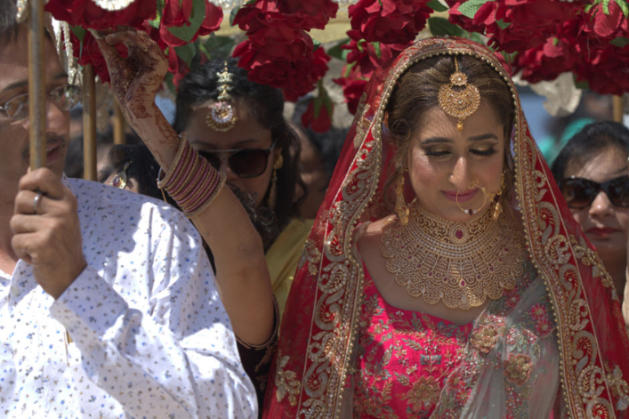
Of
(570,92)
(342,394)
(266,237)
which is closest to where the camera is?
(342,394)

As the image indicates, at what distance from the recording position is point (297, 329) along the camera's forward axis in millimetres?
2605

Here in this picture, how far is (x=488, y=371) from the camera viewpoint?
2534 millimetres

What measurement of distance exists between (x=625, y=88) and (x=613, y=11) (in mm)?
971

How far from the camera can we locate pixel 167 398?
1.80 meters

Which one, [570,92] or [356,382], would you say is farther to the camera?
[570,92]

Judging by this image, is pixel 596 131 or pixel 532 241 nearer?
pixel 532 241

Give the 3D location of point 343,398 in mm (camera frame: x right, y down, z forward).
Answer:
(83, 535, 2559)

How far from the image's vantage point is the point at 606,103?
712 centimetres

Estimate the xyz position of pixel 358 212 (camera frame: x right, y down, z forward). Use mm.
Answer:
(131, 8, 2659)

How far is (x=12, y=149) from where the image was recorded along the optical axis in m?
2.08

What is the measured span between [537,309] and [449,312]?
0.83 ft

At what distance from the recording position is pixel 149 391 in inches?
70.3

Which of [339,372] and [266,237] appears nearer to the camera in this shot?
[339,372]

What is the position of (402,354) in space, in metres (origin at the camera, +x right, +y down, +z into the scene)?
(0.25, 0.41, 2.53)

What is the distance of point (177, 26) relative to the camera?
2.24 meters

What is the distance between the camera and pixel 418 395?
2.51 metres

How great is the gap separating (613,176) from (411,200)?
0.94 meters

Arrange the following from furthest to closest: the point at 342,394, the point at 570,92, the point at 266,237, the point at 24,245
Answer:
the point at 570,92, the point at 266,237, the point at 342,394, the point at 24,245

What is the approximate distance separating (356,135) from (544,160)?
0.57 m

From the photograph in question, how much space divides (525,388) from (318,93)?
6.21ft

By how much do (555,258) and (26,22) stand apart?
1553 millimetres

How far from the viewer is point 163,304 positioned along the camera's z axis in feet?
6.31
